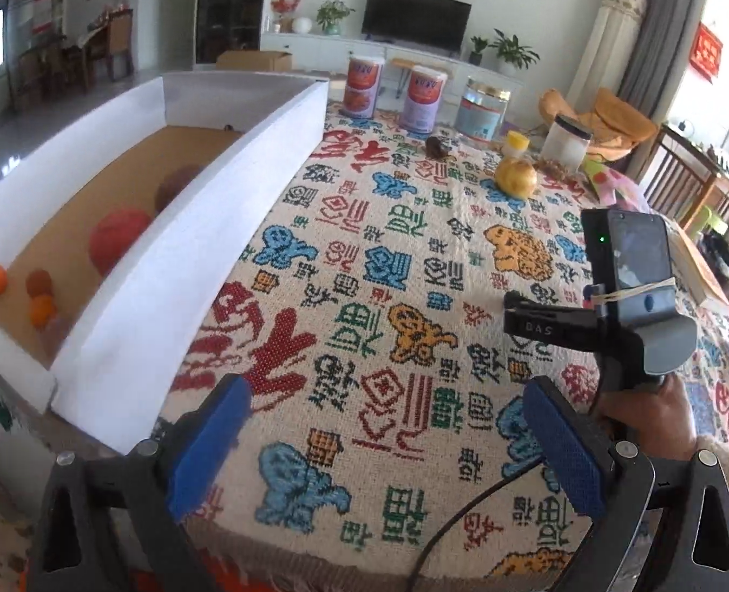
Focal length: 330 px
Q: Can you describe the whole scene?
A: A cloth covered in colourful characters and animal-like figures fills the middle of the view, with the blue-padded jaws of a gripper at the bottom. A long white-walled tray holding red and orange round objects is on the left, and a hand grips a black device on the right. In the background, a television and potted plants sit along a white cabinet.
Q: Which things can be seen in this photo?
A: There is a white-walled tray with round objects in it, a patterned cloth, two purple and white canisters, jars, a yellowish round fruit, a hand-held black device, a television and some potted plants.
Q: Going by depth from the camera, is the surface at <400, 556> the nearer one relative to the surface at <514, 83>? Return JSON.
A: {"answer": true}
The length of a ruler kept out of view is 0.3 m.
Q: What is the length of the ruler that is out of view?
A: The ruler is 0.3 m long.
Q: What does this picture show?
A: It shows a gripper's view over a patterned cloth in a bright room, with a white-walled tray on the left, containers at the far end, and a hand holding a black device on the right.
Q: How far away does the box near <183, 260> sit from the point where this was shot? [cm] Return JSON.
A: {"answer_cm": 19.7}
